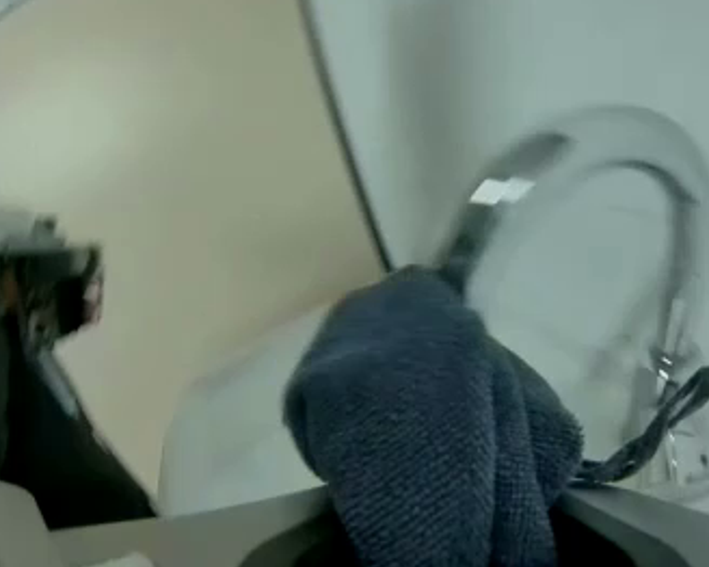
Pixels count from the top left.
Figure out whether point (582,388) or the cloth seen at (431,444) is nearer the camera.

the cloth seen at (431,444)

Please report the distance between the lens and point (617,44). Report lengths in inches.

6.2 inches

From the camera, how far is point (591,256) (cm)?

25.7 centimetres

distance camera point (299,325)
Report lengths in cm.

60.7 centimetres

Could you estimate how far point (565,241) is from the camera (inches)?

11.2 inches

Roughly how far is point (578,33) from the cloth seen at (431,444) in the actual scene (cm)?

30.8 centimetres

